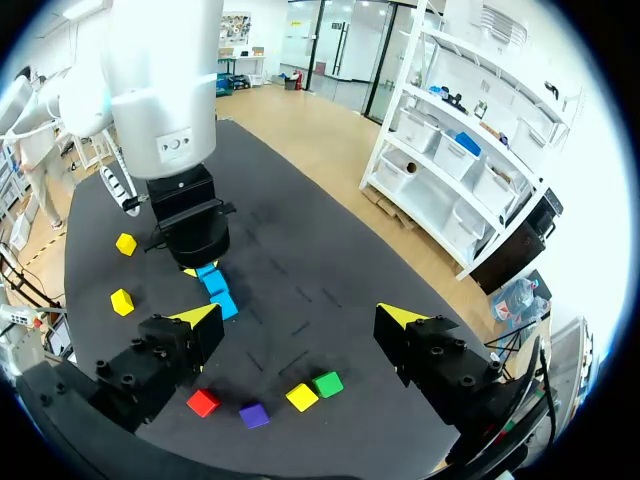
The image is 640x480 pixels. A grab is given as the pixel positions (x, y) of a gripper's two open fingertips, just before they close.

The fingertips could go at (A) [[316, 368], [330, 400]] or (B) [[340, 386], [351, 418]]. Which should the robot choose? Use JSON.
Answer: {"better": "A", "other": "finger_hits_object"}

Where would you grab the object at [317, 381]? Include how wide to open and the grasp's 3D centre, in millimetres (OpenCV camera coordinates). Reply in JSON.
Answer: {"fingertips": [[307, 391], [340, 375]], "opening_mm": 54, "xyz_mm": [25, 214, 245]}

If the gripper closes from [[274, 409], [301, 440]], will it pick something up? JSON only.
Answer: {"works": false, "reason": "misses"}

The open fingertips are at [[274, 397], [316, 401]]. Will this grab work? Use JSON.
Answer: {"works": false, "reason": "blocked"}

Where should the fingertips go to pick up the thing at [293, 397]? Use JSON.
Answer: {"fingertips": [[289, 378], [313, 413]]}

